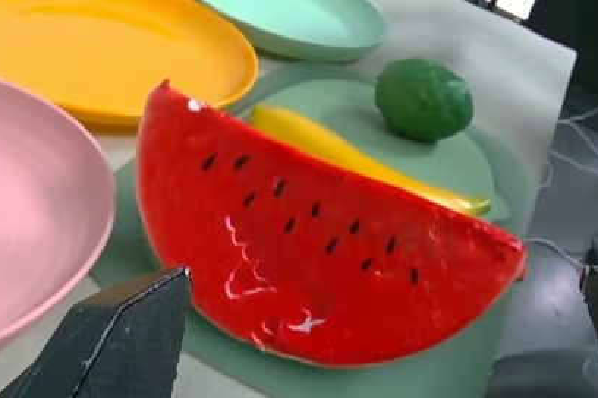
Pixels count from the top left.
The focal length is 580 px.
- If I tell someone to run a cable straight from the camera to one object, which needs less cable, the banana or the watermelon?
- The watermelon.
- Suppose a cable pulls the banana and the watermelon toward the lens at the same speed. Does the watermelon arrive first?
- Yes.
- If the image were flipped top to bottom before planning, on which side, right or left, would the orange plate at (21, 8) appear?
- Left.
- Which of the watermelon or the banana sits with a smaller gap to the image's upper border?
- The banana.
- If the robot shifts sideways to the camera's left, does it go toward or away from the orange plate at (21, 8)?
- Toward.
